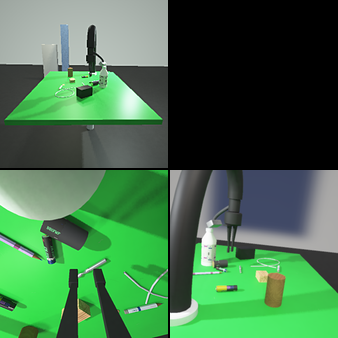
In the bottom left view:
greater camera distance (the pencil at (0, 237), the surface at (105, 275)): The surface at (105, 275).
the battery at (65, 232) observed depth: 14 centimetres.
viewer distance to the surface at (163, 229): 19 centimetres.
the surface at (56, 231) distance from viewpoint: 14 centimetres.
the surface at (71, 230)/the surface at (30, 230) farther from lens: The surface at (30, 230).
